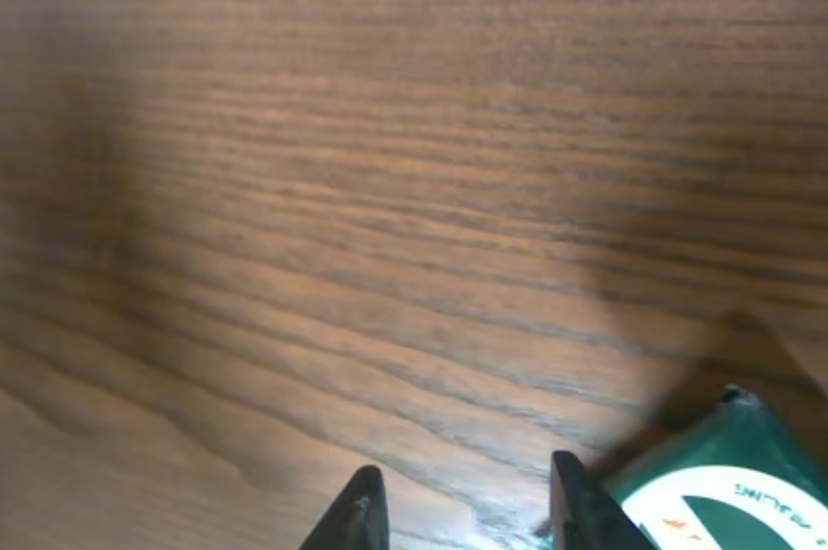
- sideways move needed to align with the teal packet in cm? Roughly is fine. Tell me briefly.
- 6 cm to the right, approximately.
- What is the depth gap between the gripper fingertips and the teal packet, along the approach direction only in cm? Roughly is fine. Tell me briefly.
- Approx. 3 cm.
